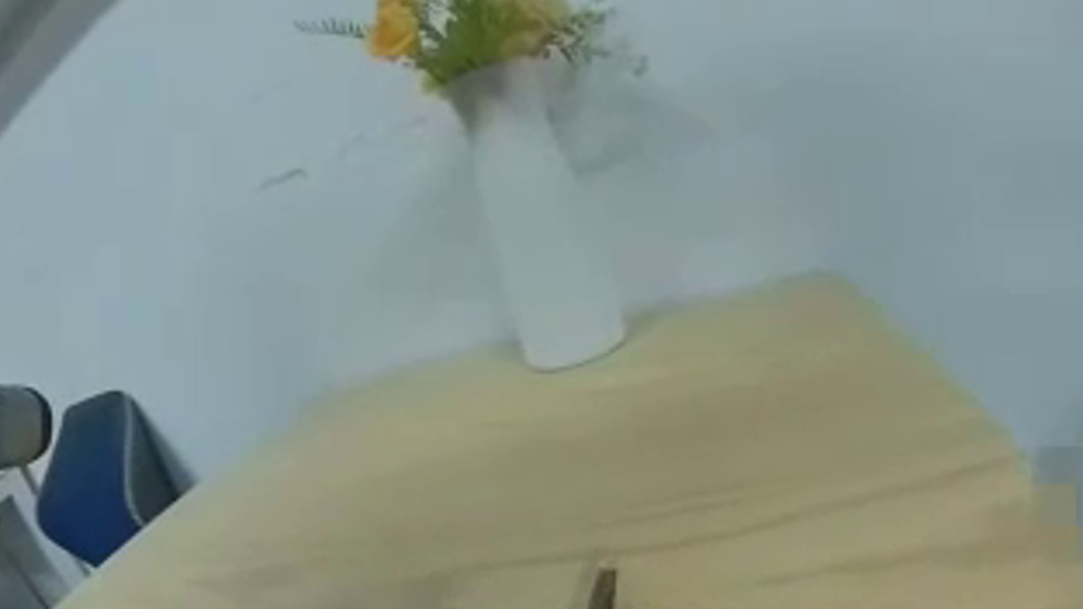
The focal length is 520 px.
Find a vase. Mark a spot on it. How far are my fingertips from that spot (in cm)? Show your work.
Where the fingertips would meet: pixel (566, 595), depth ≈ 10.7 cm
Vase: pixel (565, 299), depth ≈ 42.9 cm
Ahead = object depth - fingertip depth = 42.9 - 10.7 = 32.2 cm
Right of the fingertips ≈ -2.1 cm
Down from the fingertips ≈ -9.6 cm
Straight-line distance = √(ahead² + right² + down²) = √(32.2² + (-2.1)² + (-9.6)²) = 33.7 cm
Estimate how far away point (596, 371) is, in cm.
42.2
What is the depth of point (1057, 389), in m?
0.498
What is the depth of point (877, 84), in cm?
44.0
